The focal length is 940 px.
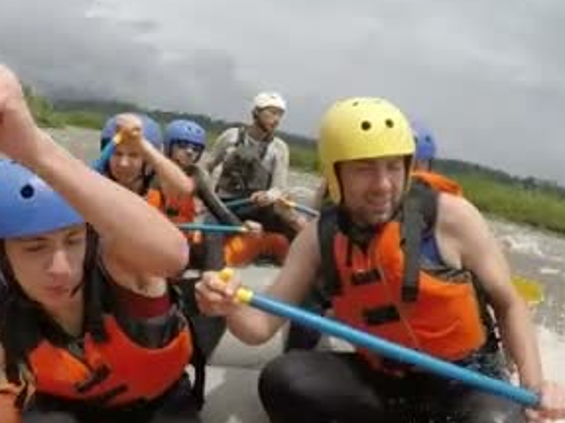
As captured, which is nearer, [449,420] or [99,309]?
[99,309]

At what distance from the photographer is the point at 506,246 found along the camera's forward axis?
16.6 m

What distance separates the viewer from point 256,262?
687 centimetres

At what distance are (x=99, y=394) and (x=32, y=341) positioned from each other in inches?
10.2

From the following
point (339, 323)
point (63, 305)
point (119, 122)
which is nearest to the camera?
point (63, 305)

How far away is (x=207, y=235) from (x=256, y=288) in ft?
5.91

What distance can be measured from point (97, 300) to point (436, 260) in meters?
1.14

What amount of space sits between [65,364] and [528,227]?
21067mm

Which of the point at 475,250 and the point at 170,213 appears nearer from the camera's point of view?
the point at 475,250

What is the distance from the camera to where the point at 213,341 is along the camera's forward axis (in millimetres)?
3920

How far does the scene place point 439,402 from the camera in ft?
10.2

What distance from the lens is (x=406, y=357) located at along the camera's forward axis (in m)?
2.80

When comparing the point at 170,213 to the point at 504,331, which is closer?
the point at 504,331

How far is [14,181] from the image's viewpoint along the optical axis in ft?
7.44

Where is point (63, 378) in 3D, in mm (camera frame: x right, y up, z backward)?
(-610, -468, -2565)

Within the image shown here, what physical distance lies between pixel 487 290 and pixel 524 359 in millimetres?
248

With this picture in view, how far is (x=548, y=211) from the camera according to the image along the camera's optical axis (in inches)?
920

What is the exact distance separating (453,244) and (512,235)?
1670 centimetres

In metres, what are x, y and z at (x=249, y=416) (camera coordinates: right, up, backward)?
(-0.12, -0.74, -3.36)

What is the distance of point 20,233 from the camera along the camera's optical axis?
2259mm

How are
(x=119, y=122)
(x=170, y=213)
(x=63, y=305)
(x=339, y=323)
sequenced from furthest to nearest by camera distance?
(x=170, y=213) > (x=119, y=122) > (x=339, y=323) > (x=63, y=305)

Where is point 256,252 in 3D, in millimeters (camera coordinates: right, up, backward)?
(-190, -305, -6874)

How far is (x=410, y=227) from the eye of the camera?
9.89 feet
